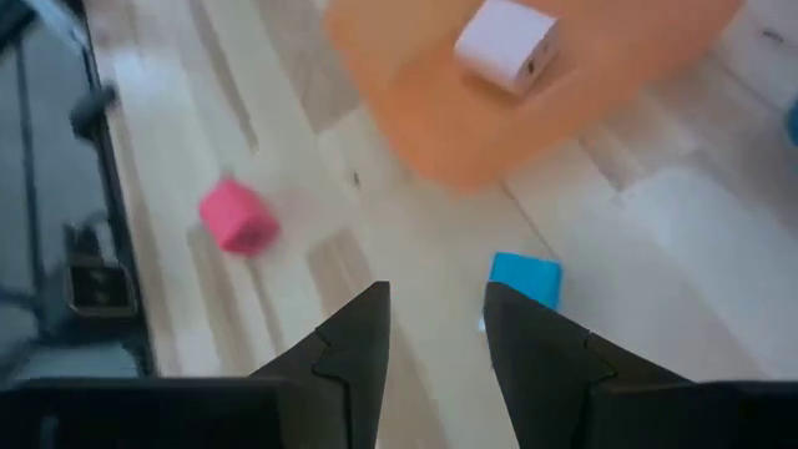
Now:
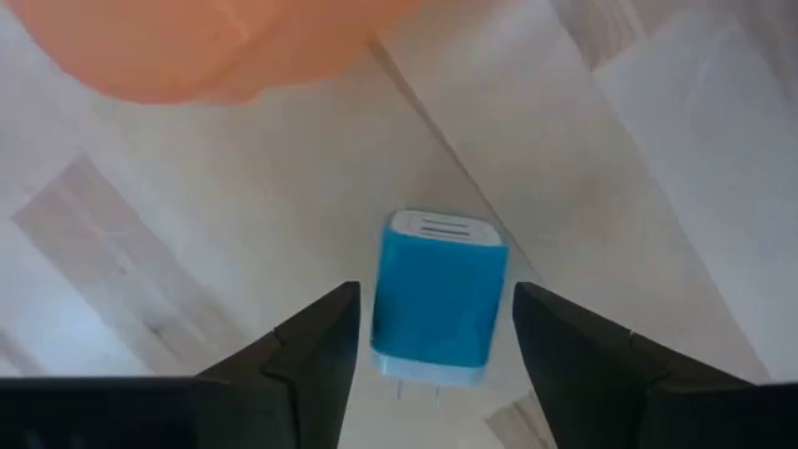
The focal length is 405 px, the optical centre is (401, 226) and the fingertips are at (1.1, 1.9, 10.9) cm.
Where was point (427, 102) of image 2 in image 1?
[525, 207]
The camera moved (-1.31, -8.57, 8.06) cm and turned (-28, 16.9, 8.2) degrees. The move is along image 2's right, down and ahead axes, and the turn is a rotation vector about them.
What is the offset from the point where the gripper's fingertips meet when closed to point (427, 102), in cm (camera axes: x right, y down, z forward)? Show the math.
Match in image 1: (525, 207)
Lens distortion: small
With the camera's turn undone = (525, 207) rotated by (28, -16.9, -8.2) degrees = (390, -21)
Shift in y = -21 − 102 = -123 px
Pixels from centre = -21 − 226 = -247 px
Depth = (focal length × move down − pixels from centre × move ahead) / shift = (405 × (-8.57) − (-247) × 8.06) / (-123) = (-3470.85 − (-1990.82)) / (-123) = -1480.03 / (-123) = 12.0 cm
Right of the camera = (x − centre x) × depth / focal length = (427 − 401) × 12.0 / 405 = 0.8 cm
Down from the camera = (y − centre y) × depth / focal length = (102 − 226) × 12.0 / 405 = -3.7 cm
From the fingertips = (right, down, depth) − fingertips = (0.8, -3.7, 12.0) − (1.1, 1.9, 10.9) = (-0.3, -5.6, 1.1) cm
Is that point where the fingertips would close? no
